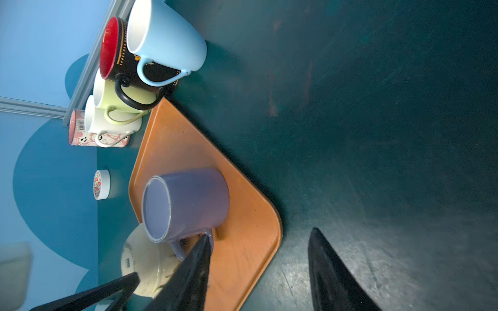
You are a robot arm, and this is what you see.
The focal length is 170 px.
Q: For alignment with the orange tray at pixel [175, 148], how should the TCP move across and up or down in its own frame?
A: left 5.8 inches, down 3.2 inches
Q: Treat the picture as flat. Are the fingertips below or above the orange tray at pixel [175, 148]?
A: below
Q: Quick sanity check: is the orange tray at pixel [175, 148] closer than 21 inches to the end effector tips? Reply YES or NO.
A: YES
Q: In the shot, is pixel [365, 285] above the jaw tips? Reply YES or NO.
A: NO
